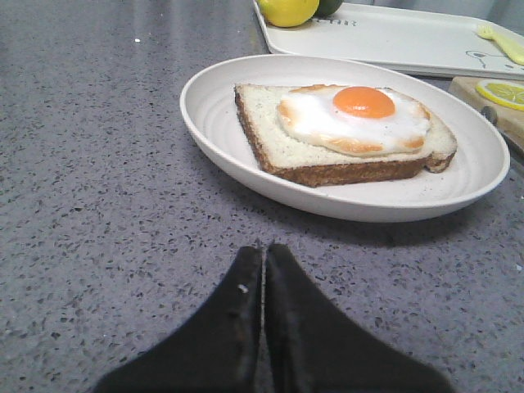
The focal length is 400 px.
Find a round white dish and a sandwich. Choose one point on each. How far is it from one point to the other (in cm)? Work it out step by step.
Round white dish: pixel (214, 123), depth ≈ 27.0 cm
Sandwich: pixel (344, 132), depth ≈ 22.8 cm
Gap across the image ≈ 8.0 cm
Depth gap = 27.0 - 22.8 = 4.2 cm
Distance = sqrt(gap across the image^2 + depth gap^2) = sqrt(8.0^2 + 4.2^2) = 9.0 cm
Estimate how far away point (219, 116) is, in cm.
27.8
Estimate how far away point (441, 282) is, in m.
0.181
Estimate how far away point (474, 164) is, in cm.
25.0
